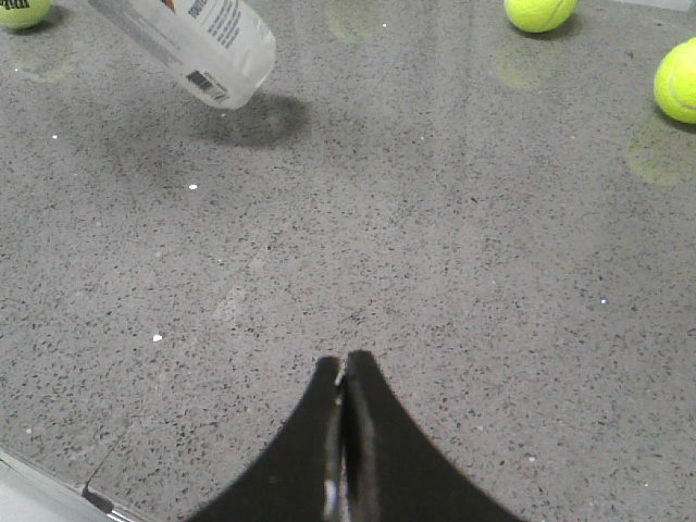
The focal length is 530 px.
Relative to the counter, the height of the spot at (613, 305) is 0.0 inches.
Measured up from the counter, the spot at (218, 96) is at 2.0 inches.
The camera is 10.9 inches above the counter.
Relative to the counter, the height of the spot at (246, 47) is 3.3 inches.
